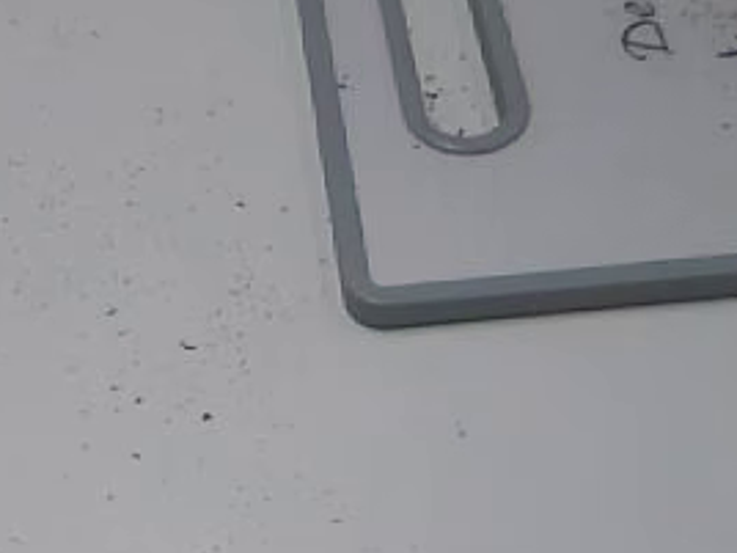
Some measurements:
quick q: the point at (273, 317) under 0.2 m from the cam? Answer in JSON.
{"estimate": false}
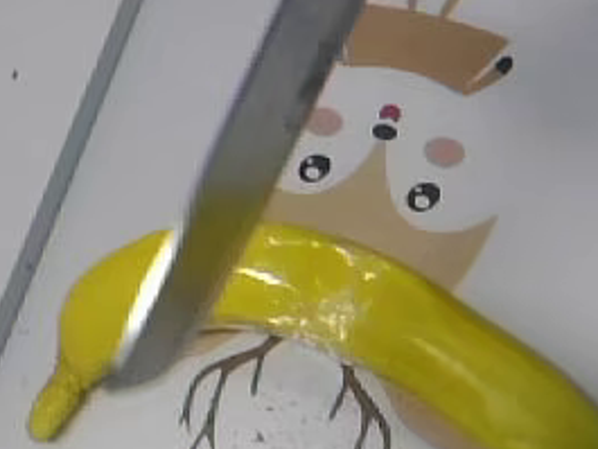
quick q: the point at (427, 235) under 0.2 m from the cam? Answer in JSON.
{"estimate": false}
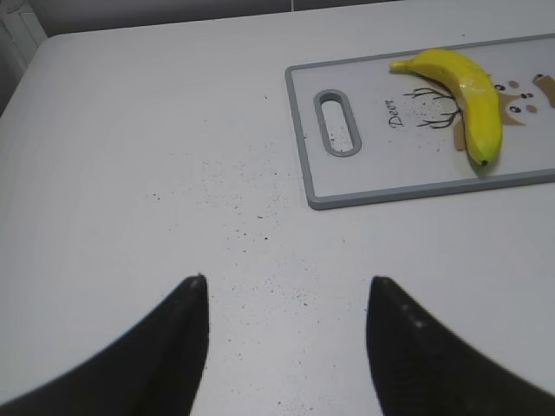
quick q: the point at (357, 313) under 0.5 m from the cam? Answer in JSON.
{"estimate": true}
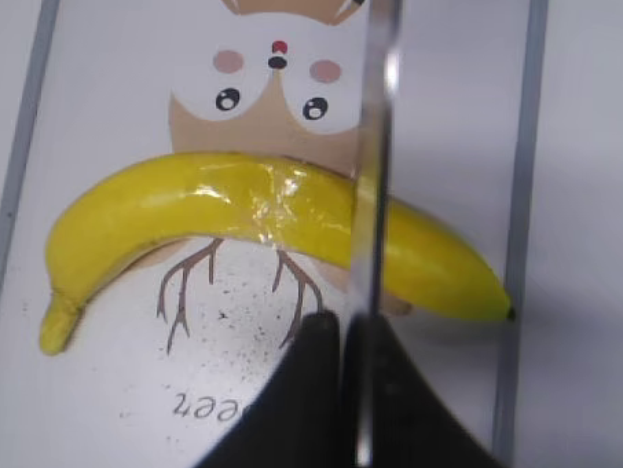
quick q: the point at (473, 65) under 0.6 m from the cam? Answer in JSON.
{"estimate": true}
